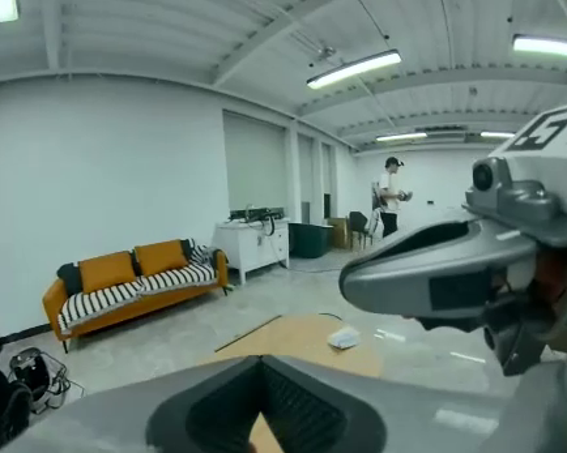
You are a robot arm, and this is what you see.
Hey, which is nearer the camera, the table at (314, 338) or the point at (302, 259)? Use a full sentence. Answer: Between the table at (314, 338) and the point at (302, 259), the one closer to the camera is the table at (314, 338).
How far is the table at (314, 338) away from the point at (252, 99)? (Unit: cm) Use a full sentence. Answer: The straight-line distance between the table at (314, 338) and the point at (252, 99) is 315.1 centimeters.
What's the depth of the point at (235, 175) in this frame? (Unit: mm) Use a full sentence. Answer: The estimated depth of the point at (235, 175) from the camera is 2933 millimeters.
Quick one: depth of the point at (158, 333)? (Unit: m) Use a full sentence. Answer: The range from the camera to the point at (158, 333) is 1.256 meters.
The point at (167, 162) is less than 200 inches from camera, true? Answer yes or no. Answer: Yes.
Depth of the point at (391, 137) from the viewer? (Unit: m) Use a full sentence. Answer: The point at (391, 137) is at a depth of 4.254 meters.
